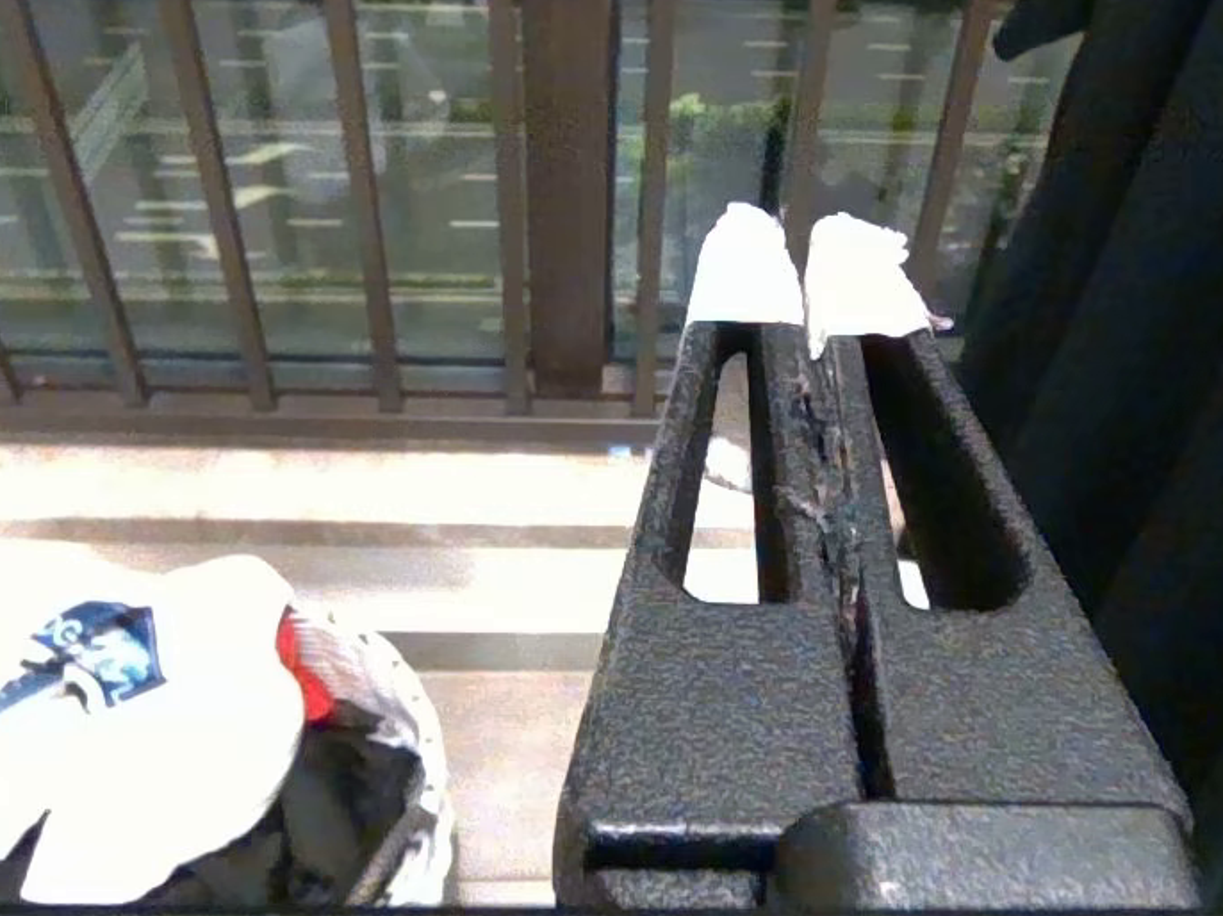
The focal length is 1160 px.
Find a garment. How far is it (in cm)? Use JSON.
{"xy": [134, 727], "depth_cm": 76.5}
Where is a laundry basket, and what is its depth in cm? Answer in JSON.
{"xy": [409, 763], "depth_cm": 85.0}
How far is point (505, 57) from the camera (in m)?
0.910
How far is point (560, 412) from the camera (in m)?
1.152
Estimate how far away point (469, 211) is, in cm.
104.8
